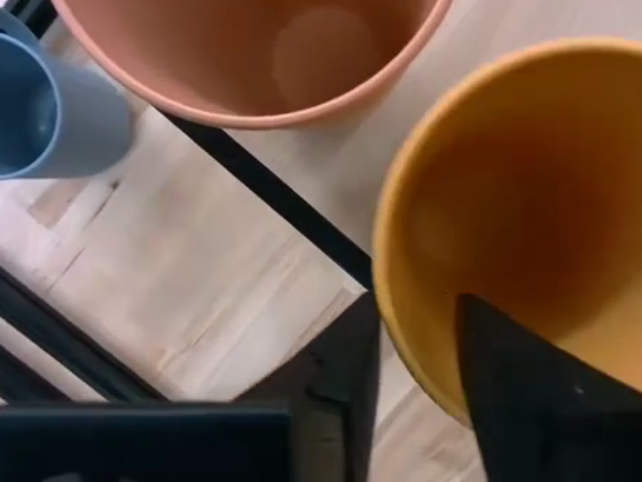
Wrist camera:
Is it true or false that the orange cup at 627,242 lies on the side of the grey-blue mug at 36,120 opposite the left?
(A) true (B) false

A

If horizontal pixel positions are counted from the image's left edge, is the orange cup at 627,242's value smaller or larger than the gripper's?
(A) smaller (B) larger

B

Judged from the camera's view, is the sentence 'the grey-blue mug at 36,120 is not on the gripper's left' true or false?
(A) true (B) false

B

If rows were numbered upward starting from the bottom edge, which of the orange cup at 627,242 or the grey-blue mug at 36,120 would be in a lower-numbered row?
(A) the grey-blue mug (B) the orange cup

B

